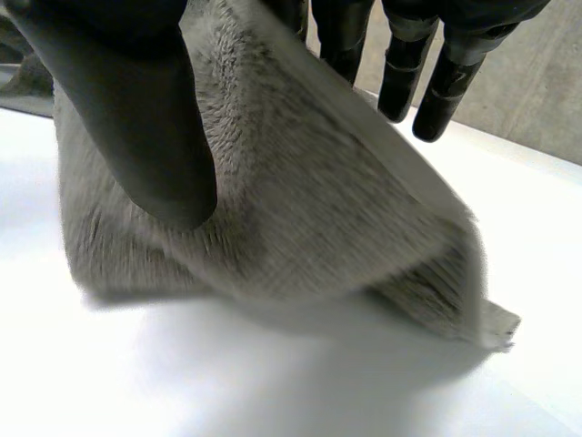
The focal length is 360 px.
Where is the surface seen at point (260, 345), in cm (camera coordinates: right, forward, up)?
(-1.3, 16.7, -6.1)

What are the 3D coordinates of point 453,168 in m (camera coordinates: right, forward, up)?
(0.194, 0.419, 0.055)

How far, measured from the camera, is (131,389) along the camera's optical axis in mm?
144

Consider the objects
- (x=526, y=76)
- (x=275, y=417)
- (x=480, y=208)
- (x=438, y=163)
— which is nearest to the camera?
(x=275, y=417)

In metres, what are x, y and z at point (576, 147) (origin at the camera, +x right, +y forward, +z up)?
(0.431, 0.529, 0.101)

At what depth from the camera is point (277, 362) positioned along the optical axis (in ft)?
0.529

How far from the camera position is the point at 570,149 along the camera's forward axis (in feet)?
1.755

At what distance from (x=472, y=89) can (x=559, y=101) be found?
0.130 meters

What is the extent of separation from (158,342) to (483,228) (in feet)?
0.895

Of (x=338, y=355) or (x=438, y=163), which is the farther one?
(x=438, y=163)

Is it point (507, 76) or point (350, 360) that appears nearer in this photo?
point (350, 360)

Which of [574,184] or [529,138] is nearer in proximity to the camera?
[574,184]

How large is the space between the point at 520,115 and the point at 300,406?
613 mm

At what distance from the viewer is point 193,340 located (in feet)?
0.541

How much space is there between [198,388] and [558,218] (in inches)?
14.29

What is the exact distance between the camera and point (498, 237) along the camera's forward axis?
29.7cm

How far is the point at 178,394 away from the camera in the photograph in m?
0.144

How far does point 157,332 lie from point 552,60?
64.7cm

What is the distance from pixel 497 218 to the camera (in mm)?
323

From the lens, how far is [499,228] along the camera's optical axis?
30.9cm

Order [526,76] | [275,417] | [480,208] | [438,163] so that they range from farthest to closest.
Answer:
[526,76], [438,163], [480,208], [275,417]

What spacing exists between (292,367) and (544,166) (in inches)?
19.70

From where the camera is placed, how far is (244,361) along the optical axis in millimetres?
160
